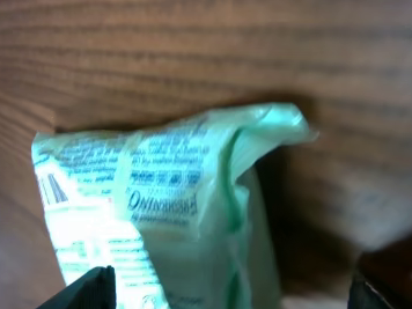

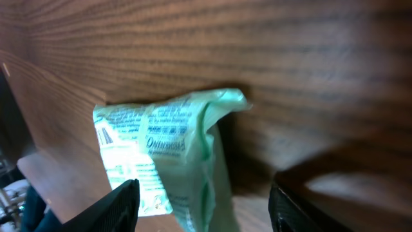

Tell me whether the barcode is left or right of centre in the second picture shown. Left.
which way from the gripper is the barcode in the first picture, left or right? Left.
